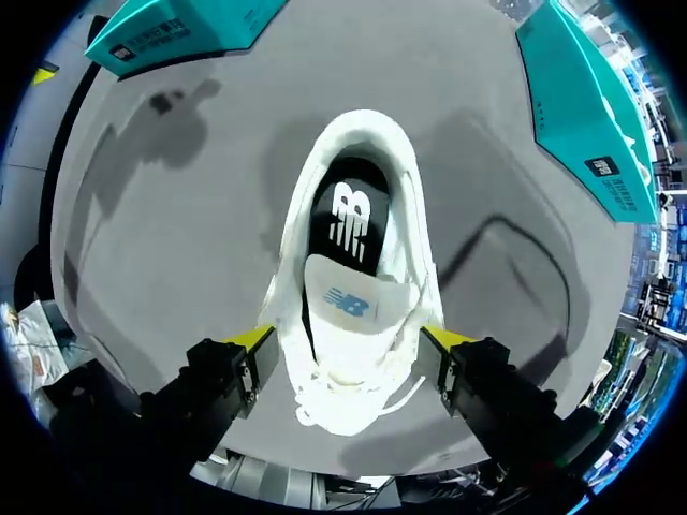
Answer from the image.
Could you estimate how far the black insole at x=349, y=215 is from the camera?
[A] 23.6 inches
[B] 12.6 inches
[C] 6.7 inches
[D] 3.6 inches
[C] 6.7 inches
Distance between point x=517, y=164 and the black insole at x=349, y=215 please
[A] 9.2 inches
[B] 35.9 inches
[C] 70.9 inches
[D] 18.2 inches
[A] 9.2 inches
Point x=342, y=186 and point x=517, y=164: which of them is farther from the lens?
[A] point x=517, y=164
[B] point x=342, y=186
[A] point x=517, y=164
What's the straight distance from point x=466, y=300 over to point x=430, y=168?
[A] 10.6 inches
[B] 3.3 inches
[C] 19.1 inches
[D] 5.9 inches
[D] 5.9 inches
